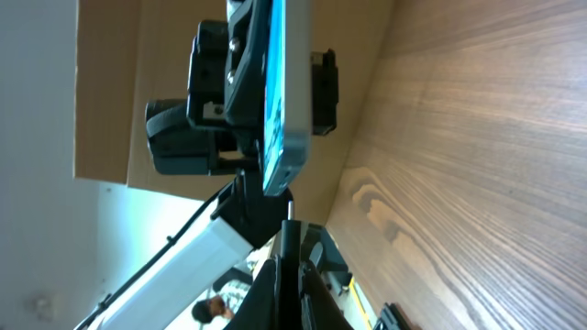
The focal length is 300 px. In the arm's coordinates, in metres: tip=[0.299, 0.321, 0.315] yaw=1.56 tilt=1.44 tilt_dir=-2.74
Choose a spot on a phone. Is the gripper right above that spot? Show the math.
Phone: pixel (288, 82)
Spot straight below the gripper: right of the picture
Gap right in the picture ≈ 0.050 m (measured parallel to the ground, though from here the point appears left of the landing spot)
Gap up in the picture ≈ 0.027 m
Picture right, in the arm's axes = (cos(yaw), sin(yaw)) = (cos(1.56), sin(1.56)) = (0.011, 1.000)
Picture up, in the arm's axes = (-sin(yaw), cos(yaw)) = (-1.000, 0.011)
Move = gap right × picture right + gap up × picture up = 0.050 × (0.011, 1.000) + 0.027 × (-1.000, 0.011) = (-0.026, 0.050) m
Goal = tip + move = (0.299, 0.321) + (-0.026, 0.050) = (0.273, 0.371) m
Length of the move = √((-0.026)² + 0.050²) = 0.056 m
Lined up (within 0.02 m)? 0.056 ≥ 0.02, so no
